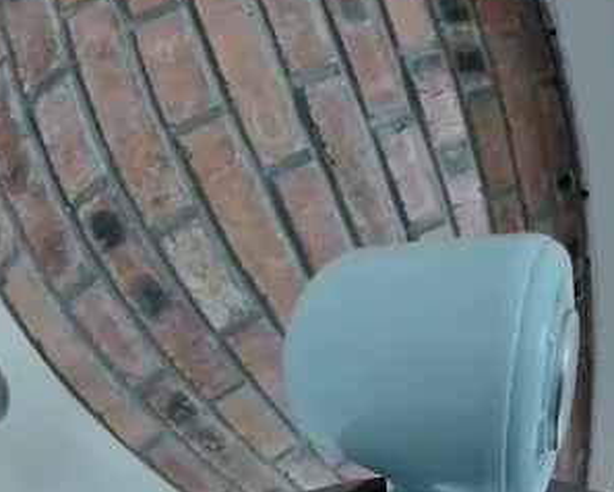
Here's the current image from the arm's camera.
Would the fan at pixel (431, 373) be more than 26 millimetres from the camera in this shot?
yep
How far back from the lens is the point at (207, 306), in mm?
322 millimetres
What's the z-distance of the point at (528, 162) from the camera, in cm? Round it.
34 centimetres
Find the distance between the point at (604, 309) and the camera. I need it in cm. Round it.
32 centimetres
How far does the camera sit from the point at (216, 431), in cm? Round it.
34 centimetres
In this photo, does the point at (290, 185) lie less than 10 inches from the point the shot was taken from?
nope
